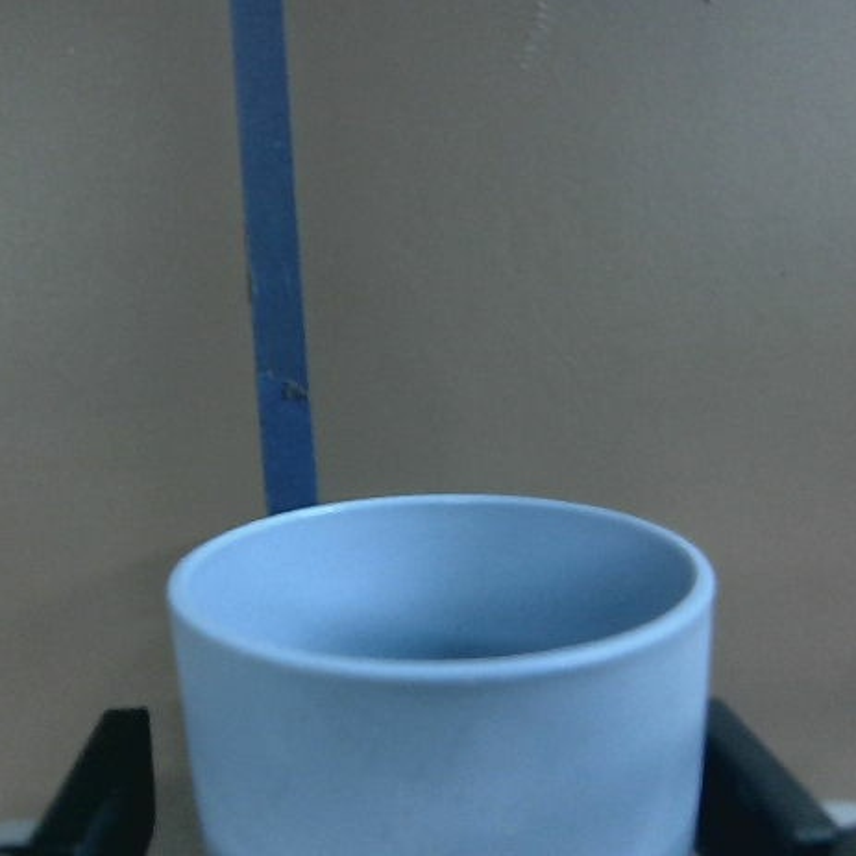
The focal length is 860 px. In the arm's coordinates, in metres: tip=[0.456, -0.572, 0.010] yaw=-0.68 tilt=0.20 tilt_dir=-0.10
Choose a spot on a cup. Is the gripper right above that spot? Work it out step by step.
Cup: pixel (428, 675)
Where the gripper would land: (394, 704)
Offset right in the picture ≈ -0.009 m (as if seen from straight overhead; perspective puts the point's pixel right of the landing spot)
Offset up in the picture ≈ 0.024 m
Picture right, in the arm's axes = (cos(yaw), sin(yaw)) = (cos(-0.68), sin(-0.68)) = (0.778, -0.629)
Picture up, in the arm's axes = (-sin(yaw), cos(yaw)) = (0.629, 0.778)
Move = offset right × picture right + offset up × picture up = -0.009 × (0.778, -0.629) + 0.024 × (0.629, 0.778) = (0.008, 0.024) m
Goal = tip + move = (0.456, -0.572) + (0.008, 0.024) = (0.464, -0.548) m
Distance to move = √(0.008² + 0.024²) = 0.025 m
Lined up (within 0.02 m)? 0.025 ≥ 0.02, so no
